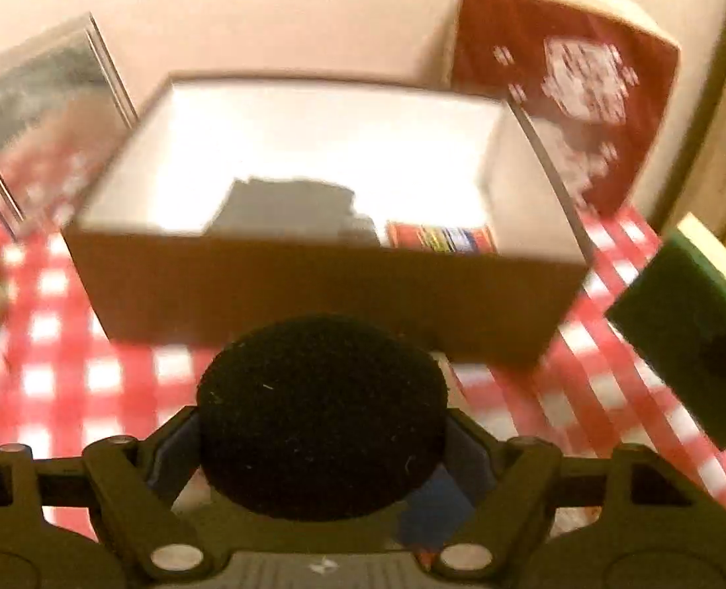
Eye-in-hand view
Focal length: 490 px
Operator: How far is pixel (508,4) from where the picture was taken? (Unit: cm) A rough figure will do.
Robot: 39 centimetres.
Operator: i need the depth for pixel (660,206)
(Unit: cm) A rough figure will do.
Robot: 102 centimetres.
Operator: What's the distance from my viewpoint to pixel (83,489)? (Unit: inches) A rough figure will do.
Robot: 3 inches.
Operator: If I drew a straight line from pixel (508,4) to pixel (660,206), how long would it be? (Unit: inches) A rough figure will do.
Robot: 34 inches.
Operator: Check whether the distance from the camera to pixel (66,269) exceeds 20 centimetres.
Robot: Yes.
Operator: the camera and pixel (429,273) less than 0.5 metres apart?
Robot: Yes.
